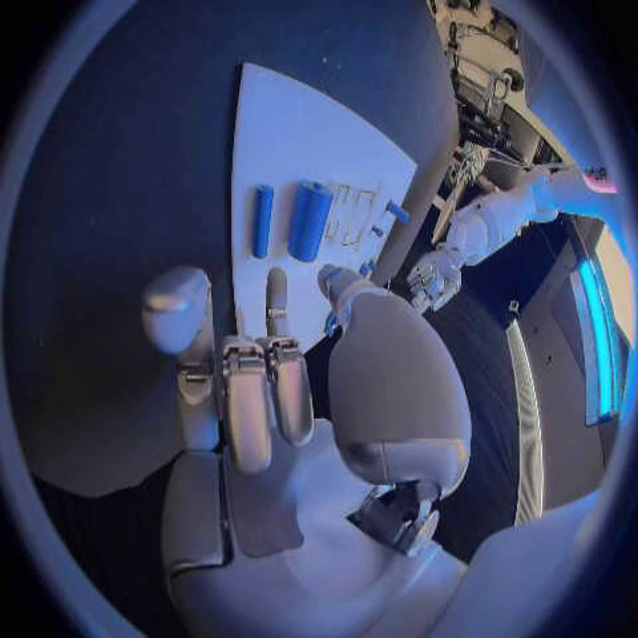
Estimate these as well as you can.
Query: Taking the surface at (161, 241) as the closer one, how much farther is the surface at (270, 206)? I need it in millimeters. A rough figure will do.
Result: 33 millimetres
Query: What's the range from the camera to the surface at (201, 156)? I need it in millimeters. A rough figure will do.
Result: 81 millimetres
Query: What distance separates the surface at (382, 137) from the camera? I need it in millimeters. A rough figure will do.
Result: 185 millimetres
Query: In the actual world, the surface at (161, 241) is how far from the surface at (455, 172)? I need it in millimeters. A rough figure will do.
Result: 1979 millimetres
